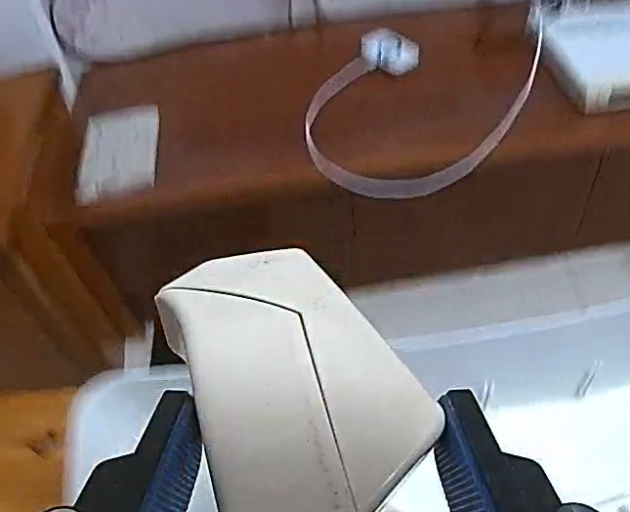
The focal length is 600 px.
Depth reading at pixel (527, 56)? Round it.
0.94 meters
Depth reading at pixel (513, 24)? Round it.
1.00 meters
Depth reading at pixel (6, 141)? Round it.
0.78 meters
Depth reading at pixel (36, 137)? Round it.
0.80 meters
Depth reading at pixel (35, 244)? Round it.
0.77 meters
